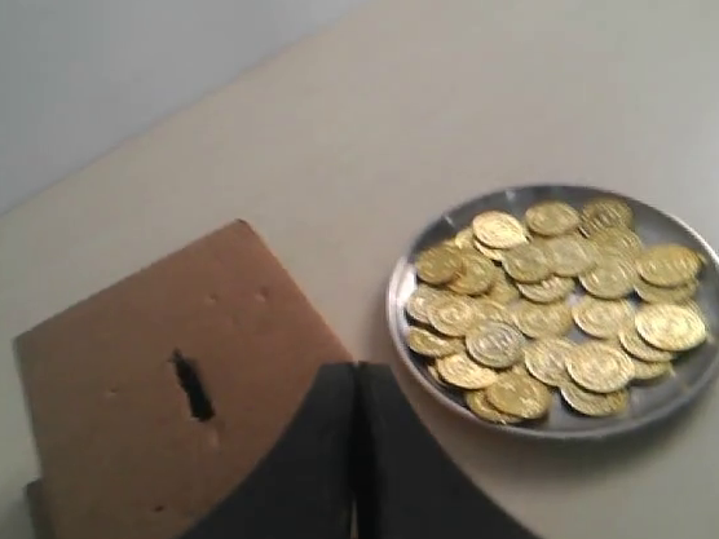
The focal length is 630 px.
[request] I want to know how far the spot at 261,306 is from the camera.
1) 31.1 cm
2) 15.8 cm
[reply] 1
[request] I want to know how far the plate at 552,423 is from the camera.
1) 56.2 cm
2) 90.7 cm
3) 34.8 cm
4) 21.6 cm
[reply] 3
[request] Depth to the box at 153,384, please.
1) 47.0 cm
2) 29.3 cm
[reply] 2
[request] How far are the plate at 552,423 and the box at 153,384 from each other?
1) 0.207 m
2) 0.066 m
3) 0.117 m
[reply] 1
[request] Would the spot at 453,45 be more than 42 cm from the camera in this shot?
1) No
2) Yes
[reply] 2
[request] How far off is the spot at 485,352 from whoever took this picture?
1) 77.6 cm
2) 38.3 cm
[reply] 2
